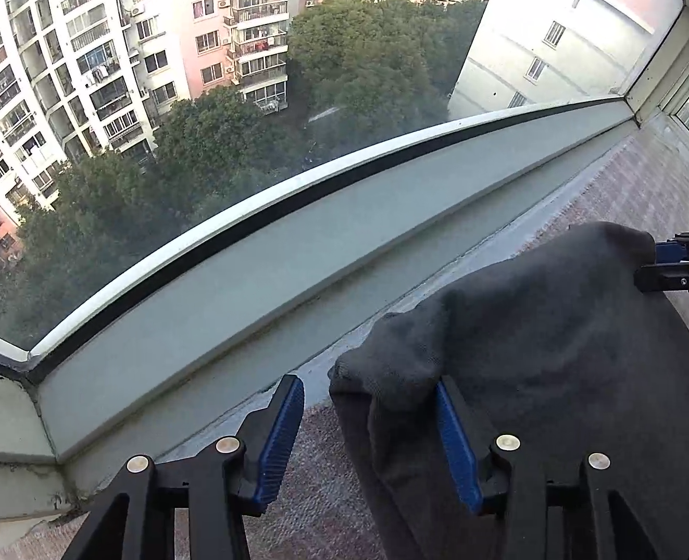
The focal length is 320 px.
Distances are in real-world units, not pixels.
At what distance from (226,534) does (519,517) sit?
56 mm

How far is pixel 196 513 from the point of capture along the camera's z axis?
4.7 centimetres

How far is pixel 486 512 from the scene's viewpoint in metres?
0.053

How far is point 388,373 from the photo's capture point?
0.100 meters

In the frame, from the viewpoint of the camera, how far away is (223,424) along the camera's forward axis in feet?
0.381

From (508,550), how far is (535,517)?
0.034 ft

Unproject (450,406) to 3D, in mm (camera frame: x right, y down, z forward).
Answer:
(31, 38, 87)

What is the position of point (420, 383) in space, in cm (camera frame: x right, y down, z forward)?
(2.4, 3.3, 9.8)

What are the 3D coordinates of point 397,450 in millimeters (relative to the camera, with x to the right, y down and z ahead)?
(18, 62, 104)

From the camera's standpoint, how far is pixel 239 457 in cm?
6.7

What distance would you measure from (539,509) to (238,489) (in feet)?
0.213

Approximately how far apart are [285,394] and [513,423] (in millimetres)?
91

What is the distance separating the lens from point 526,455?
2.37 inches

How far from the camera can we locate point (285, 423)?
8.8 centimetres

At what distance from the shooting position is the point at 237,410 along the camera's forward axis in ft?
0.391

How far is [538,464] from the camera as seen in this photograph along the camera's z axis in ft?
0.183
